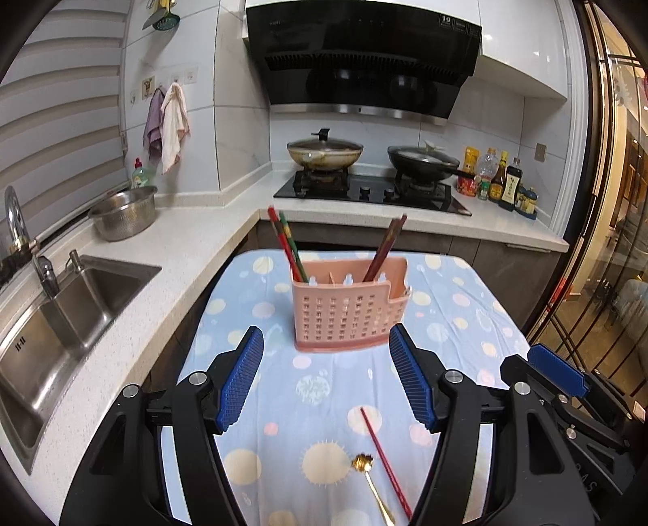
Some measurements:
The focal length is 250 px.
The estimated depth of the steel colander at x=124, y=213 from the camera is 55cm.
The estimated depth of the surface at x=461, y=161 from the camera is 114cm.
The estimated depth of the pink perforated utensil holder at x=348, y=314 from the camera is 36cm.
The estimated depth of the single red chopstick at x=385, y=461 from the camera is 24cm.
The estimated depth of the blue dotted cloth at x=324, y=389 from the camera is 34cm.
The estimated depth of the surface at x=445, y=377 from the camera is 7cm.
